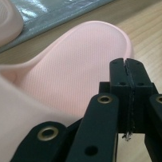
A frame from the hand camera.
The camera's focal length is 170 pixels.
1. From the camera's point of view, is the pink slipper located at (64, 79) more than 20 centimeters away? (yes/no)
No
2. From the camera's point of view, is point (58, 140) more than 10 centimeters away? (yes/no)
No
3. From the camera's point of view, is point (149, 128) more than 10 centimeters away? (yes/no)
No
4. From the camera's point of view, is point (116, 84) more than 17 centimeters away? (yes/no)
No
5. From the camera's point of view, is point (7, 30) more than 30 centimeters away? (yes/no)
No
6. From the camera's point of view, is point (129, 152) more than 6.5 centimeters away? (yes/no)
Yes
